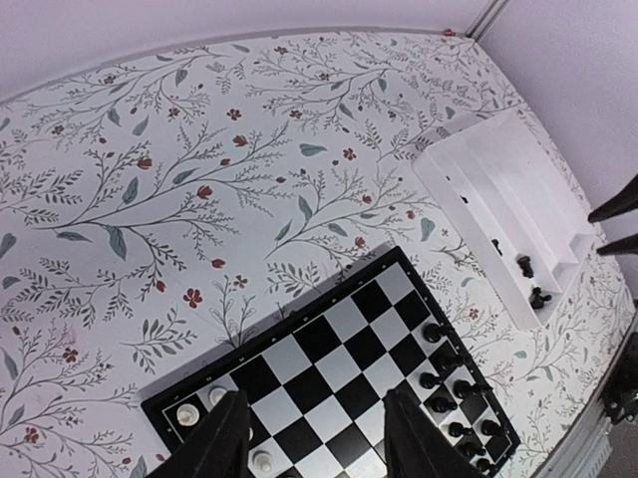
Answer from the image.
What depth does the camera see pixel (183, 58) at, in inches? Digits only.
15.1
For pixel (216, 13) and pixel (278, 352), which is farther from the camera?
pixel (216, 13)
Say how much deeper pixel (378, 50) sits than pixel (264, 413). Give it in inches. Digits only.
9.9
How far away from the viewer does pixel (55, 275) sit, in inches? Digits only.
9.8
